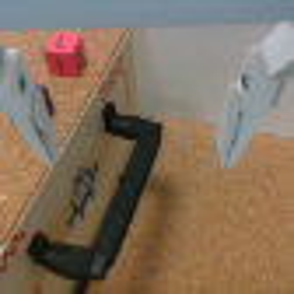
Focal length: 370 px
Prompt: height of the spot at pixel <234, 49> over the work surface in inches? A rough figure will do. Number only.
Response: 6

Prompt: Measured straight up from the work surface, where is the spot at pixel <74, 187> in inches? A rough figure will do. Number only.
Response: 6

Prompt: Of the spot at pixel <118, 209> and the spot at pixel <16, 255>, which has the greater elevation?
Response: spot at pixel <16, 255>

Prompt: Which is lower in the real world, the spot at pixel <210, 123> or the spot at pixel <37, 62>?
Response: spot at pixel <210, 123>

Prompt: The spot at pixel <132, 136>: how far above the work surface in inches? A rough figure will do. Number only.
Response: 6

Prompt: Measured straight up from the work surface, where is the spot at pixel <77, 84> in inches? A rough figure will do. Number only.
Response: 9

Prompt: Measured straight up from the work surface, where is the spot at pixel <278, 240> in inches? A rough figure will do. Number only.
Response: 0

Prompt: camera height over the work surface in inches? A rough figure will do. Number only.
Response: 20

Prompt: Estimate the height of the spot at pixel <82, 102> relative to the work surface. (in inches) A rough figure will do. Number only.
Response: 9

